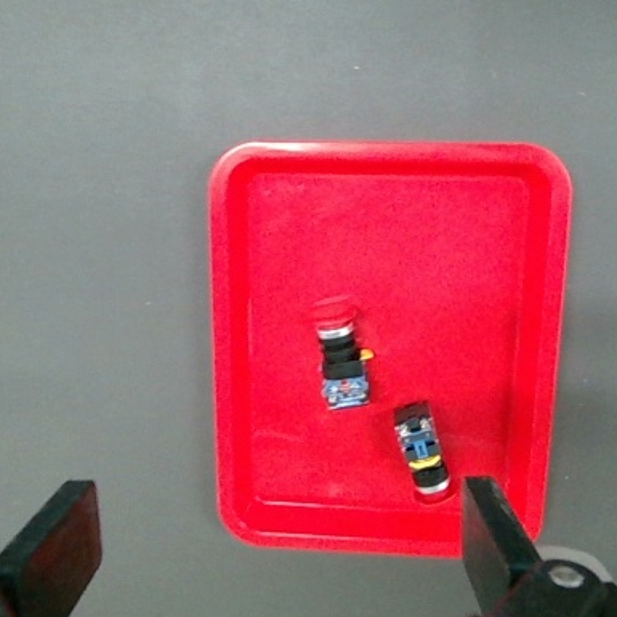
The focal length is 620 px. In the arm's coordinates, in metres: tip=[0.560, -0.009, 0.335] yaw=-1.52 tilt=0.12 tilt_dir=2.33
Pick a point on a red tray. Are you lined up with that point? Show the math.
Red tray: at (271, 294)
Spot straight below the gripper: (347, 292)
Error right in the picture ≈ -0.061 m
Error up in the picture ≈ -0.001 m
Picture right, in the arm's axes = (cos(yaw), sin(yaw)) = (cos(-1.52), sin(-1.52)) = (0.051, -0.999)
Picture up, in the arm's axes = (-sin(yaw), cos(yaw)) = (0.999, 0.051)
Move = error right · picture right + error up · picture up = -0.061 · (0.051, -0.999) + (-0.001) · (0.999, 0.051) = (-0.004, 0.061) m
Goal = tip + move = (0.560, -0.009) + (-0.004, 0.061) = (0.556, 0.052) m
Length of the move = √((-0.004)² + 0.061²) = 0.061 m
Lined up (within 0.02 m)? 0.061 ≥ 0.02, so no
